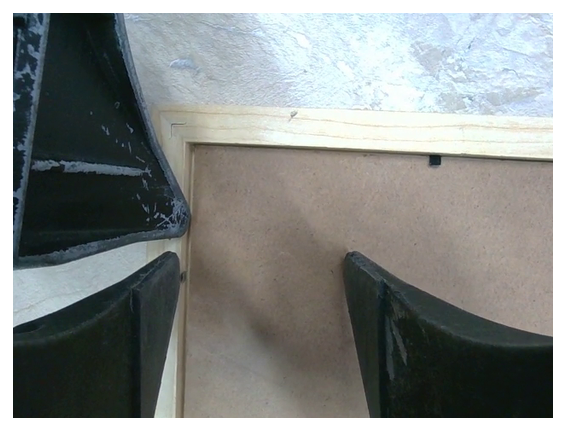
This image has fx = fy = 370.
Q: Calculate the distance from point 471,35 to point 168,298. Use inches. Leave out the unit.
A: 6.2
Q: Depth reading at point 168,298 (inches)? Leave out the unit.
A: 5.1
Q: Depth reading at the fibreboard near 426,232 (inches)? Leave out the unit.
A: 6.0
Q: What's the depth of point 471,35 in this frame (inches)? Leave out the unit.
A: 6.0
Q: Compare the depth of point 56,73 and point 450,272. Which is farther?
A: point 450,272
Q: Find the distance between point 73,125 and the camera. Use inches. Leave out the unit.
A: 3.7
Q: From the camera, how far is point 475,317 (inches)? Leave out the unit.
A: 3.3
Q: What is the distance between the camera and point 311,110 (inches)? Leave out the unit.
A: 5.7
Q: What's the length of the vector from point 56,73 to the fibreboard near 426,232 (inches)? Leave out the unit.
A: 5.4
